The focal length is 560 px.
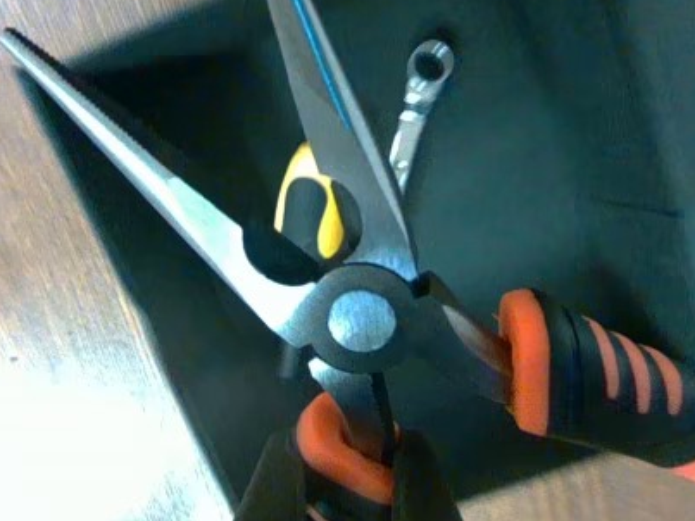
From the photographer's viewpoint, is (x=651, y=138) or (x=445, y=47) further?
(x=445, y=47)

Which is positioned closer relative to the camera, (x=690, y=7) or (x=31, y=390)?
(x=690, y=7)

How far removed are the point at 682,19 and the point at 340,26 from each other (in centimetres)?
14.8

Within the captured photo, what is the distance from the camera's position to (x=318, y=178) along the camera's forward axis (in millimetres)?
227

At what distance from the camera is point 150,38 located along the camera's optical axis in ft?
0.611

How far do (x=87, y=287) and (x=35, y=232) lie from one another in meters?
0.036

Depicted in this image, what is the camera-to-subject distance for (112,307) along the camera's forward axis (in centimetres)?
27.6

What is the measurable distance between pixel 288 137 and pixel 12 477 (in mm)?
233

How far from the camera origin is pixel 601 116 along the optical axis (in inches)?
8.04

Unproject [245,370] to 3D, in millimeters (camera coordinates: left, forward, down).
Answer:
(46, 251, 49)

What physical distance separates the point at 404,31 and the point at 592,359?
0.202 meters

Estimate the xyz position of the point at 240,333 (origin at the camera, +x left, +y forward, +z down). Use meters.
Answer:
(0.049, 0.259, 0.034)

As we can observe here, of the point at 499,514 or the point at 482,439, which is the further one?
the point at 499,514

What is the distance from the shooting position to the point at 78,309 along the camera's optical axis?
0.276 metres

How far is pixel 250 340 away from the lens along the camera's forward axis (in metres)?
0.262

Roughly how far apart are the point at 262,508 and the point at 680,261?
0.178 metres

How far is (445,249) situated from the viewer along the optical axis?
0.859ft

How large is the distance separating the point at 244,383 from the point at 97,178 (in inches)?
4.14

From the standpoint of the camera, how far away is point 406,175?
25.2 cm

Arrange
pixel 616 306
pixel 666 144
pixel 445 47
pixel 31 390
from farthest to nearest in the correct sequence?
pixel 31 390, pixel 616 306, pixel 445 47, pixel 666 144

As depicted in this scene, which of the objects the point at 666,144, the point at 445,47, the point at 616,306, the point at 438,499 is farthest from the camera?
the point at 616,306

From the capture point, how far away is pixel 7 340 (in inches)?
11.03

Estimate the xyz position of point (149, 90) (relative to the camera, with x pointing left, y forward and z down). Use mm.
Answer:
(87, 244, -75)
